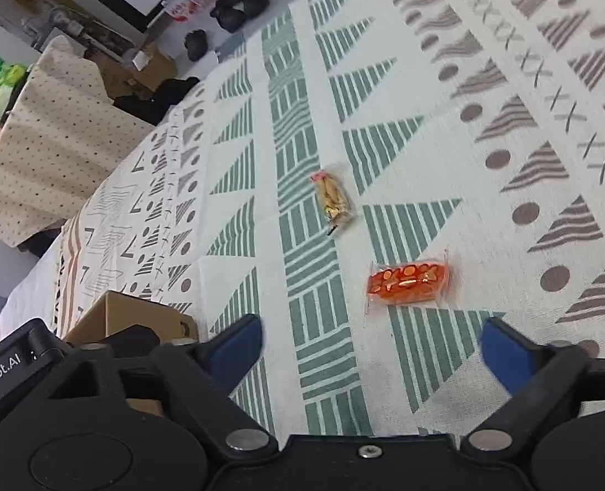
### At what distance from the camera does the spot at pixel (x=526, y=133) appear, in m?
0.232

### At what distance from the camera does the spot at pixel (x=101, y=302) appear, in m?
0.332

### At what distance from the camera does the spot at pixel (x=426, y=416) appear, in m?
0.215

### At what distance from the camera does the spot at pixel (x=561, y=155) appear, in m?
0.211

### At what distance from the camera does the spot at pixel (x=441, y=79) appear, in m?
0.290

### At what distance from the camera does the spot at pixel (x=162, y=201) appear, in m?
0.549

